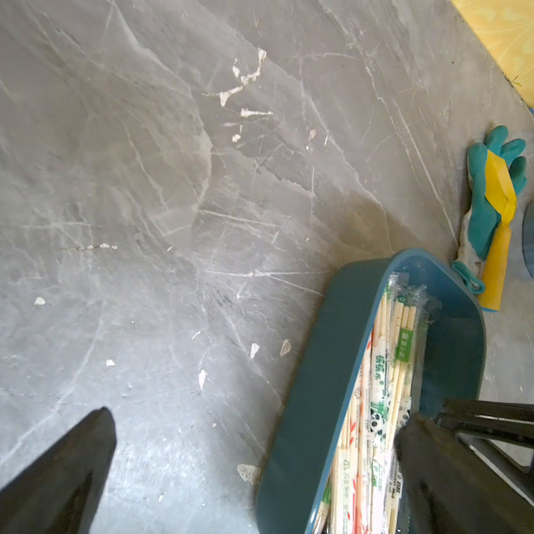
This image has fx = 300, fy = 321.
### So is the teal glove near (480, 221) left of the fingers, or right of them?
right

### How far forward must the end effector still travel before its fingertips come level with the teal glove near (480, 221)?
29.4 cm

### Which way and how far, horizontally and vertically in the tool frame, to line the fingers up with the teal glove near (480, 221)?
right 29.2 cm, down 4.1 cm

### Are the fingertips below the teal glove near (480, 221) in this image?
yes

